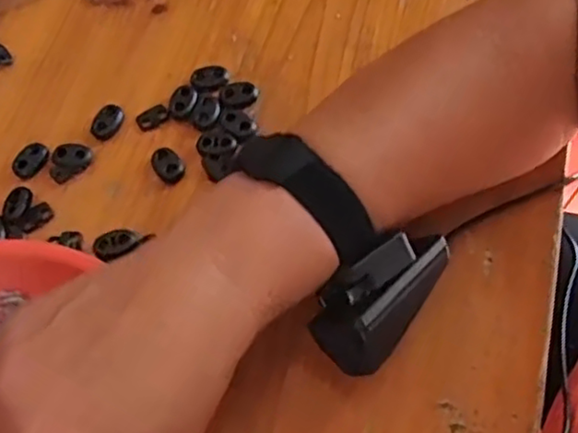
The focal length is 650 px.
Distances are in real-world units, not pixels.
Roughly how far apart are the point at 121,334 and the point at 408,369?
0.140m

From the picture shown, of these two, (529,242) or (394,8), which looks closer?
(529,242)

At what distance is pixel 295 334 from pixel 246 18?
0.204m

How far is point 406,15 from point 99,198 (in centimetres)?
21.3

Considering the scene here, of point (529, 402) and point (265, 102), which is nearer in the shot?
point (529, 402)

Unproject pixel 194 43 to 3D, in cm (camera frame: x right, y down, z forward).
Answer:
(-5.7, -10.5, 39.6)

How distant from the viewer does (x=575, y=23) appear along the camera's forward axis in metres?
0.279

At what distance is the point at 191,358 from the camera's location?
0.771ft

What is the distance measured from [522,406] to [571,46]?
16.3 centimetres

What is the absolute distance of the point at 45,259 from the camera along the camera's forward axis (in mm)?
314

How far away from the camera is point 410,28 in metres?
0.392

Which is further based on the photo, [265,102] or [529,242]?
[265,102]

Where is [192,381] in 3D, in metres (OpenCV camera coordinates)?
(-0.035, 0.059, 0.234)

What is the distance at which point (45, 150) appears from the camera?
366 millimetres

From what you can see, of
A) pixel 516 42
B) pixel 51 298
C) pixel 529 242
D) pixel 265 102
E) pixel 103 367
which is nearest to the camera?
pixel 103 367

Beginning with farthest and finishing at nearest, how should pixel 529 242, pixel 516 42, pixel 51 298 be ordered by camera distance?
1. pixel 529 242
2. pixel 516 42
3. pixel 51 298

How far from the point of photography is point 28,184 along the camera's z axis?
360mm

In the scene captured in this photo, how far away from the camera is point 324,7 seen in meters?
0.401

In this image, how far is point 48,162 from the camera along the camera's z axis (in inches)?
14.34

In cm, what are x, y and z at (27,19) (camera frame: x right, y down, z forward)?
(-16.6, -12.5, 41.7)

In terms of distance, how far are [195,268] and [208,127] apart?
0.460ft

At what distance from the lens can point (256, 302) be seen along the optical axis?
0.802ft

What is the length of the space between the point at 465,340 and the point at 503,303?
2.9cm
